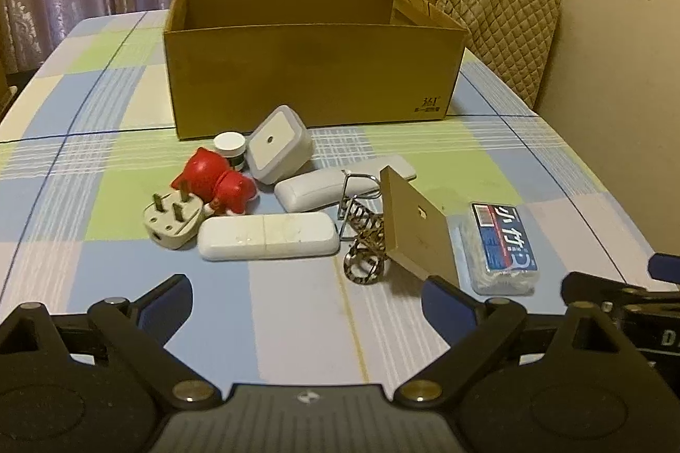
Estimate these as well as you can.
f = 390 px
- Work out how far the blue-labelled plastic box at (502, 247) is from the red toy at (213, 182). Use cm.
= 25.0
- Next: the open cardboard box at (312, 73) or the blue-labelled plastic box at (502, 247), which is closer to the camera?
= blue-labelled plastic box
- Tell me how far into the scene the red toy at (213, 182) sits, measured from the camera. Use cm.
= 32.8
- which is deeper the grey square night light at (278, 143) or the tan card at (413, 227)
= grey square night light
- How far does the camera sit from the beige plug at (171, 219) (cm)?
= 30.6
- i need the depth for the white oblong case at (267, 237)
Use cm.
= 30.6
